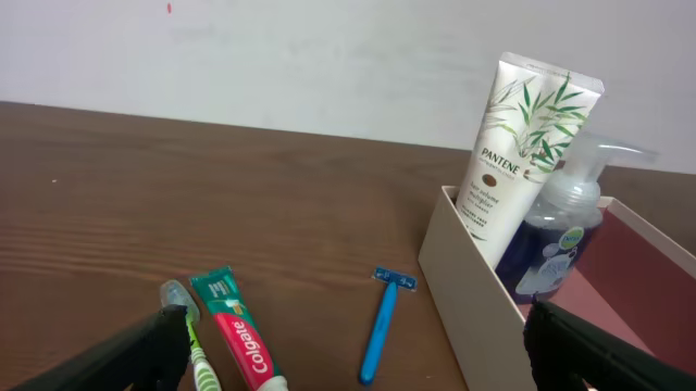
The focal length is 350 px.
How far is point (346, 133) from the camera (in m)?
0.61
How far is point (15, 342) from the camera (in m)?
0.24
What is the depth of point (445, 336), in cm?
29.3
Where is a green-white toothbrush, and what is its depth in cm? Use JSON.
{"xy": [175, 294], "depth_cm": 26.1}
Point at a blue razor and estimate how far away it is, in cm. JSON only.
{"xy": [397, 280], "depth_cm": 33.4}
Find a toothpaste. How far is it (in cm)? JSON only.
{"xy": [215, 288], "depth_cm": 28.5}
